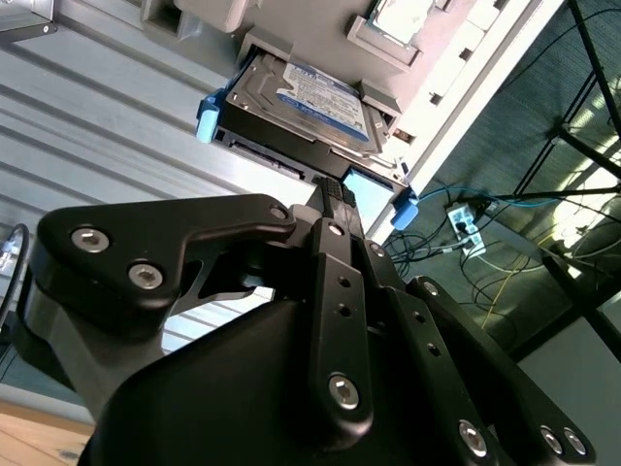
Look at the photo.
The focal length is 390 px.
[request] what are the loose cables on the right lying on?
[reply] A dark greenish-grey floor
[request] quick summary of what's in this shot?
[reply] A black multi-fingered gripper reaches toward a hard drive in a holder with blue tabs, with ridged metal on the left and cables on the floor to the right.
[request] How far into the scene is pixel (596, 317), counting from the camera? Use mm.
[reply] About 1160 millimetres.
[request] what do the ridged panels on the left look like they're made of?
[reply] Bare grey metal
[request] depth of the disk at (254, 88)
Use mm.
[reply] About 201 millimetres.
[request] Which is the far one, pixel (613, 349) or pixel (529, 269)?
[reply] Pixel (529, 269).
